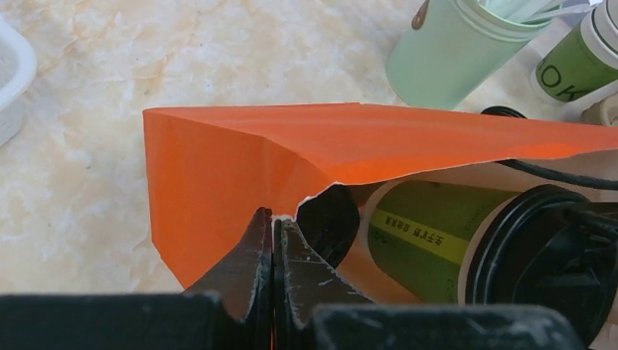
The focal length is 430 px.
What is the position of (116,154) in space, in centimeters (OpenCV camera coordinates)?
(-19.2, -2.0, 41.3)

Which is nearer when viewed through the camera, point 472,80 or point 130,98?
point 130,98

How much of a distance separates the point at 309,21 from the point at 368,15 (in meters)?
0.082

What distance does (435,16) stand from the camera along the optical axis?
1.428ft

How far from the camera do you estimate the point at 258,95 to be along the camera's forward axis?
47.7 cm

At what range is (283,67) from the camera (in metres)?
0.500

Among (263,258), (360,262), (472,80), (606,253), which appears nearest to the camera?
(263,258)

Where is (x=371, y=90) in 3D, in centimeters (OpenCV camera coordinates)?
(7.3, -10.0, 51.8)

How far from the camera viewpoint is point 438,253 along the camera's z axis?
221mm

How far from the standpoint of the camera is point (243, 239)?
0.114m

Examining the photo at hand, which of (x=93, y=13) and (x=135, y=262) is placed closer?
(x=135, y=262)

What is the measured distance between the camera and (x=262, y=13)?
1.709ft

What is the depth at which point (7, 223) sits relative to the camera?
1.197ft

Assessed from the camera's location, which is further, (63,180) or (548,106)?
(548,106)

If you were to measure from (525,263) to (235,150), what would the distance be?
0.443 ft

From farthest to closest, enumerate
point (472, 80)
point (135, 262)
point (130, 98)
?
1. point (472, 80)
2. point (130, 98)
3. point (135, 262)

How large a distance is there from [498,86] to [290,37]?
0.276 metres

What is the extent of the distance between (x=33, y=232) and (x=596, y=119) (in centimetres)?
60.0

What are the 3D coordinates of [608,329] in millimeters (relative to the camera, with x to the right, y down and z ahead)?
(144, 75, 220)

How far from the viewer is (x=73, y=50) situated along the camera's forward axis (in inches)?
17.35

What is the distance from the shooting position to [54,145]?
0.400 m

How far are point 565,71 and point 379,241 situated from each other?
0.412 meters
